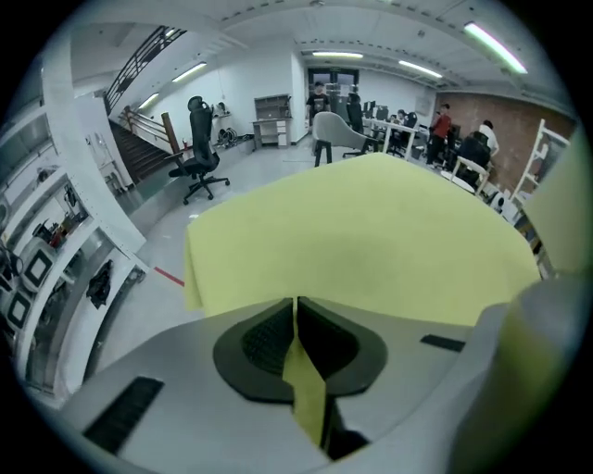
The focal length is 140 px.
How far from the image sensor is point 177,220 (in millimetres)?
1296

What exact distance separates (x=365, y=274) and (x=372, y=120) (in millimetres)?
4107

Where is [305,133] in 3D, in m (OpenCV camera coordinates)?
(0.405, -3.385, 4.197)

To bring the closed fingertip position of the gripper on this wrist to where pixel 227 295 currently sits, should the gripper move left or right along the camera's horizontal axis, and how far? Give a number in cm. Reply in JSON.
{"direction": "left", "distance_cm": 7.0}

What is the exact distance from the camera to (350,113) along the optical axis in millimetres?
1713

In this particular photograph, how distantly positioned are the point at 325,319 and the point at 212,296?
0.351ft

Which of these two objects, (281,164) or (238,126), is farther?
(238,126)

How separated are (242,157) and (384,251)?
334.6 centimetres

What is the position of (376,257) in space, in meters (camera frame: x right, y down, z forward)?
(0.087, 0.027, 0.132)

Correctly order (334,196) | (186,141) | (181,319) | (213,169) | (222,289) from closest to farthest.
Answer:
(222,289) < (334,196) < (181,319) < (213,169) < (186,141)

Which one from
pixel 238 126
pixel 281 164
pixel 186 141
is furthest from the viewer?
pixel 186 141

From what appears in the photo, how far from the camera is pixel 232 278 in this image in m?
0.125

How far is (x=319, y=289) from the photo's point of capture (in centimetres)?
11.9

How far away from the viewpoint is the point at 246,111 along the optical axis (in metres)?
2.741

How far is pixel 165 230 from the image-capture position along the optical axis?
118.9 cm

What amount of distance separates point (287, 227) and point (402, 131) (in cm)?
386.3

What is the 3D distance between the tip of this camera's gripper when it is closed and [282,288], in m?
0.021

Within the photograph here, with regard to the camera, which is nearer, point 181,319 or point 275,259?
point 275,259

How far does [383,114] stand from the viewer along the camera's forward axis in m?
2.075

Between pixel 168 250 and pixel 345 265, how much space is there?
4.850ft

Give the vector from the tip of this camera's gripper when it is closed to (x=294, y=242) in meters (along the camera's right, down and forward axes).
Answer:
(-0.007, -0.043, 0.034)

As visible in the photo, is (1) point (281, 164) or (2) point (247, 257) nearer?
(2) point (247, 257)

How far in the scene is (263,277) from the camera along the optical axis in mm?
125

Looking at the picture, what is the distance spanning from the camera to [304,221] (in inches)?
6.27

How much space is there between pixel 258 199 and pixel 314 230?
94 millimetres

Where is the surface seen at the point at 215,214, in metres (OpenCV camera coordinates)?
(-0.110, -0.025, 0.181)

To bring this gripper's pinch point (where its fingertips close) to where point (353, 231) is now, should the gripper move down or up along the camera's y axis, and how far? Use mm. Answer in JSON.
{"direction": "up", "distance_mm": 53}
